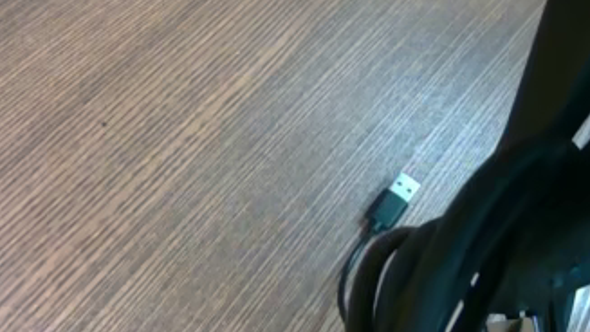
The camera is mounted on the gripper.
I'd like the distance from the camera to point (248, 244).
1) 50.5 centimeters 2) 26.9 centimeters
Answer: 2) 26.9 centimeters
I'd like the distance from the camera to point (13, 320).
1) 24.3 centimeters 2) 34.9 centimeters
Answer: 1) 24.3 centimeters
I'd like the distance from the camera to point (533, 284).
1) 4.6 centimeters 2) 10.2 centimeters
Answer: 2) 10.2 centimeters
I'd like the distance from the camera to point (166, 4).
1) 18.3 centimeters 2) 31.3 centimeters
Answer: 2) 31.3 centimeters
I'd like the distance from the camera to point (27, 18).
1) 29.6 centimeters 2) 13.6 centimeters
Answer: 1) 29.6 centimeters
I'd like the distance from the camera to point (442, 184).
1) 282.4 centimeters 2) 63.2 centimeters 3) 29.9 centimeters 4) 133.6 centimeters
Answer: 3) 29.9 centimeters
